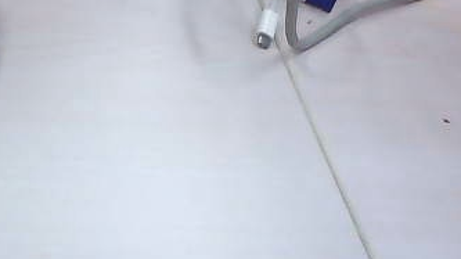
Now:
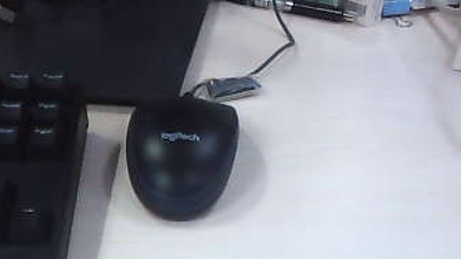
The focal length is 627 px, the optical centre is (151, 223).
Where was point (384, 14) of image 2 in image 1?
out of view
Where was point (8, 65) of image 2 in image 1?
out of view
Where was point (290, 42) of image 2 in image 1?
out of view
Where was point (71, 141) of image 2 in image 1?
out of view
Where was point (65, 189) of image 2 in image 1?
out of view
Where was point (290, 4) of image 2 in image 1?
out of view
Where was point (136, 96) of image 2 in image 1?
out of view
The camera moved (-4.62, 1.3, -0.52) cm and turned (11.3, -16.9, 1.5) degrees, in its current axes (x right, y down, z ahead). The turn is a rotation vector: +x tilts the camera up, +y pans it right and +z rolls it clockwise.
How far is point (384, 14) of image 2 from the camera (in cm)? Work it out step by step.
Same point in image 1: out of view, so can't triangulate
Estimated depth ~ 54.4 cm
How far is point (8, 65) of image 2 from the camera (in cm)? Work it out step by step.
Same point in image 1: out of view, so can't triangulate
Estimated depth ~ 44.8 cm
